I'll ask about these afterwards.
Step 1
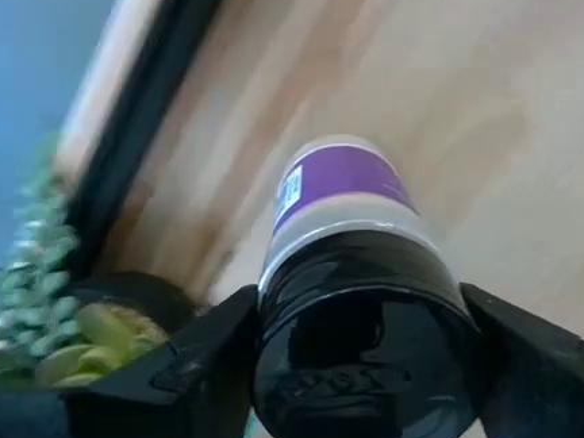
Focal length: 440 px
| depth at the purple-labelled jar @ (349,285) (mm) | 71 |
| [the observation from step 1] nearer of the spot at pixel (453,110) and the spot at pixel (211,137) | spot at pixel (453,110) |
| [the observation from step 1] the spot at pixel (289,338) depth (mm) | 73 |
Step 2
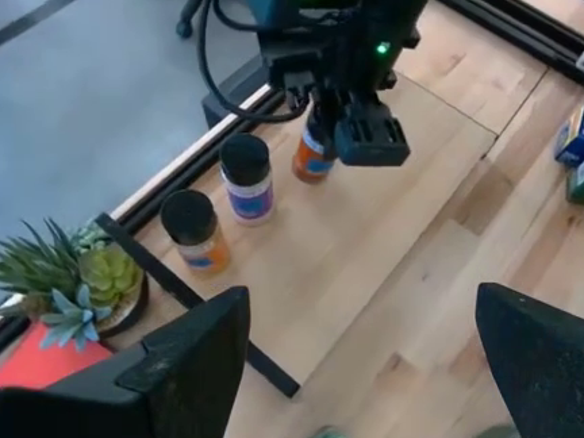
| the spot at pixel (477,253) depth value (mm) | 522 |
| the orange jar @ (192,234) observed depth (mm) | 369 |
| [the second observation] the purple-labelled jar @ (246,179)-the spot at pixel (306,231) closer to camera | purple-labelled jar @ (246,179) |
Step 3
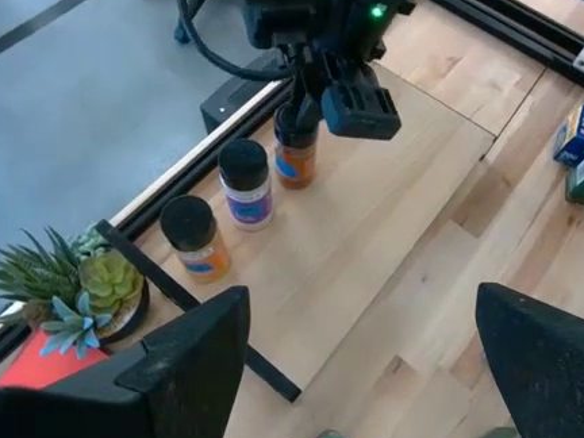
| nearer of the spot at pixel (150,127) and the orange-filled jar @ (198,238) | orange-filled jar @ (198,238) |
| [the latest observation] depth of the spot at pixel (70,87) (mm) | 1636 |
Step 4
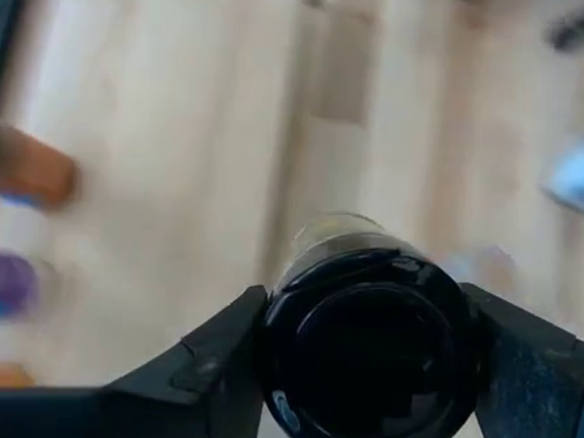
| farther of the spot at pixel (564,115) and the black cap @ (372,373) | spot at pixel (564,115) |
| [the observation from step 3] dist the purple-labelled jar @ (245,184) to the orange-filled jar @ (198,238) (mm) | 66 |
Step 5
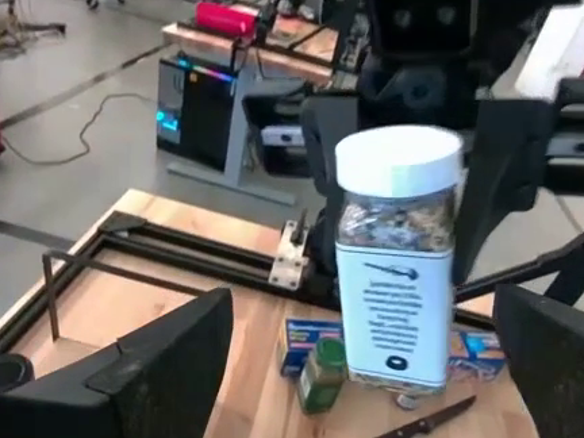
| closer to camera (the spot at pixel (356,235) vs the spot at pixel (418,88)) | spot at pixel (356,235) |
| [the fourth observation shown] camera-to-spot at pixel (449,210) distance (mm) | 337 |
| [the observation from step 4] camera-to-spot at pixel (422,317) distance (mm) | 80 |
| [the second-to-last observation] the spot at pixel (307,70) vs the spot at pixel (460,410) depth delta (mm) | 290 |
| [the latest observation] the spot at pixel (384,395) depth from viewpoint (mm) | 613 |
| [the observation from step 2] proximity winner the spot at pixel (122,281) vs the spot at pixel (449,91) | spot at pixel (122,281) |
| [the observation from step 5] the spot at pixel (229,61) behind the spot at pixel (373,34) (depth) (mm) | 1889 |
